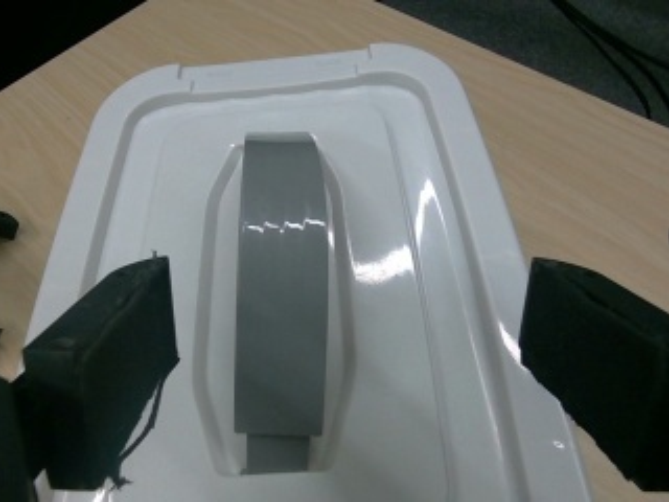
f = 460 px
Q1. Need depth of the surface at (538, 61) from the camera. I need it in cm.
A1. 133.0 cm

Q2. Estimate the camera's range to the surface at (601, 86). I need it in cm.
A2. 127.0 cm

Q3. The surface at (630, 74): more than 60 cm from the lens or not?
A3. yes

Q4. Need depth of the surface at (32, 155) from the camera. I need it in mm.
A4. 368 mm

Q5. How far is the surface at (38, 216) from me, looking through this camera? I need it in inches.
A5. 13.2 in

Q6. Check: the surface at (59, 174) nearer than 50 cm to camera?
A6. yes

